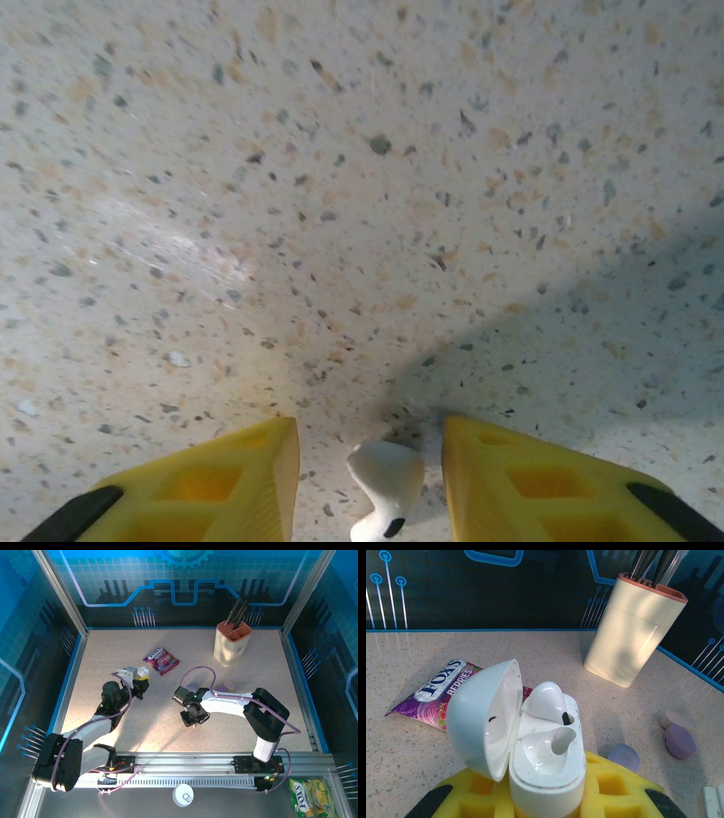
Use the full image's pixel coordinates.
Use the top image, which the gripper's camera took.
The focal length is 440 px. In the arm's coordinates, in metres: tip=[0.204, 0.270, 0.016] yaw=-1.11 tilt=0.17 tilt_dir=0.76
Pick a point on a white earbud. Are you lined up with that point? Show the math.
White earbud: at (385, 483)
Going straight down, the gripper lands at: (371, 422)
Error right in the image ≈ 0.004 m
Error up in the image ≈ -0.008 m
Image right, in the arm's axes = (cos(yaw), sin(yaw)) = (cos(-1.11), sin(-1.11)) = (0.445, -0.896)
Image up, in the arm's axes = (-sin(yaw), cos(yaw)) = (0.896, 0.445)
Move = error right × image right + error up × image up = 0.004 × (0.445, -0.896) + (-0.008) × (0.896, 0.445) = (-0.005, -0.007) m
Target = tip + move = (0.204, 0.270) + (-0.005, -0.007) = (0.199, 0.263) m
Distance to move = √((-0.005)² + (-0.007)²) = 0.009 m
Lined up (within 0.02 m)? 0.009 < 0.02, so yes
